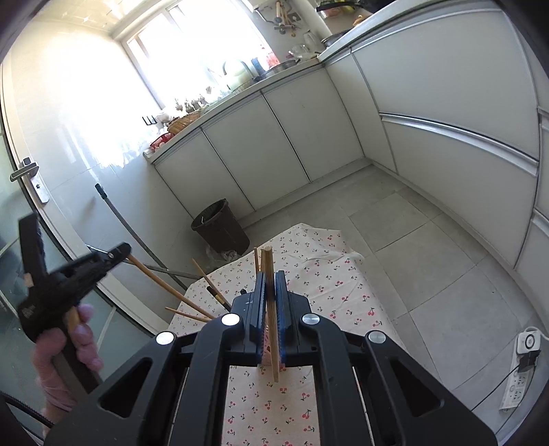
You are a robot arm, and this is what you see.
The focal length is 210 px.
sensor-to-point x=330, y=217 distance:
1091 mm.
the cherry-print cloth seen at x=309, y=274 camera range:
493 mm.
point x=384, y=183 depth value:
1063 mm.
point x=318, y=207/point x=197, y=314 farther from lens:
Point x=318, y=207.
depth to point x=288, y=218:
1305 mm.
